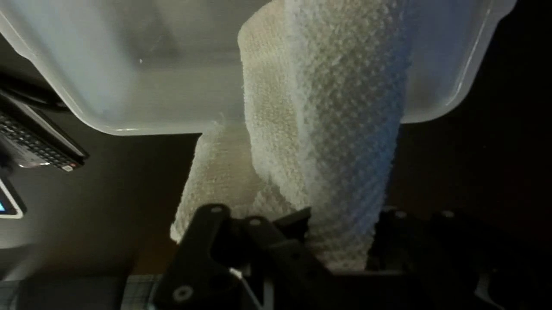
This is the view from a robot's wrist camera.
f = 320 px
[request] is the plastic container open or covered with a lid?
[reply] open, no lid on it
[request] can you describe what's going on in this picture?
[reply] a black gripper is at the bottom of the view with a white textured cloth right by its jaws, and the cloth reaches over the edge of a translucent plastic container. it all sits above a dark surface, and part of a keyboard shows on the left. the lighting is pretty dim.
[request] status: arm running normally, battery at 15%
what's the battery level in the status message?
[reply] 15%
[request] between point (x=87, y=159) and point (x=190, y=15) which is further from camera
[reply] point (x=87, y=159)
[request] The towel @ (x=345, y=116) and point (x=112, y=141): which one is nearer to the camera?
[reply] the towel @ (x=345, y=116)
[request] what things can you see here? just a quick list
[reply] white cloth, clear plastic bin, black gripper, part of a keyboard, dark table
